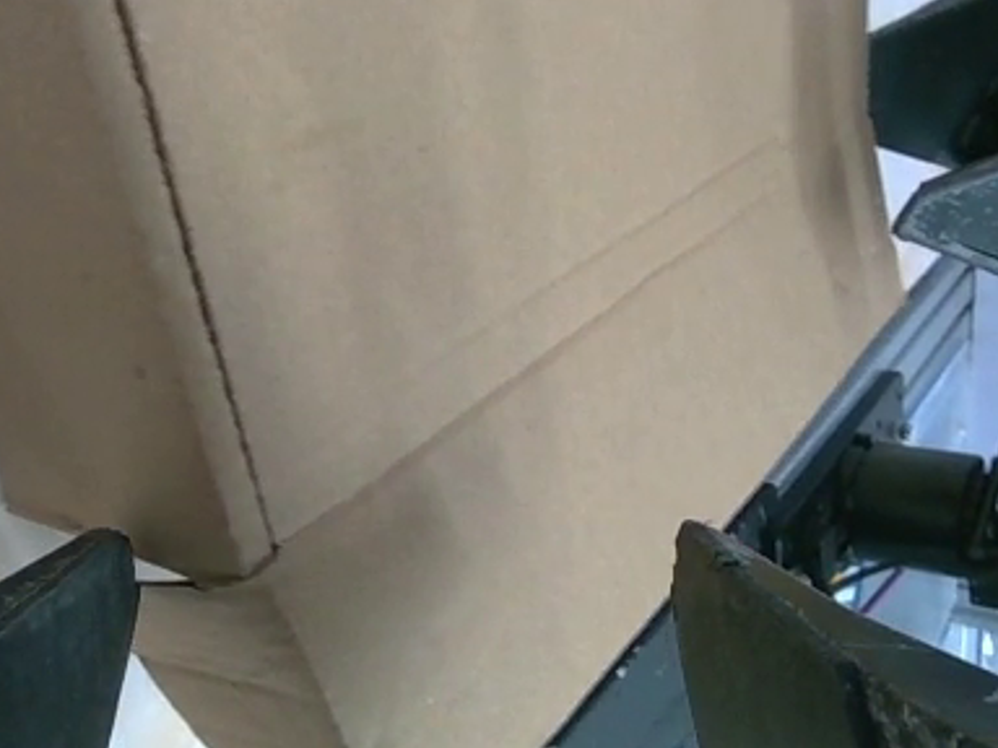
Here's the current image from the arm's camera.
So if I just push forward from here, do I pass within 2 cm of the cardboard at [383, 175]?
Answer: No
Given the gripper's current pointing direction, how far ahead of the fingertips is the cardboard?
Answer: 3.8 cm
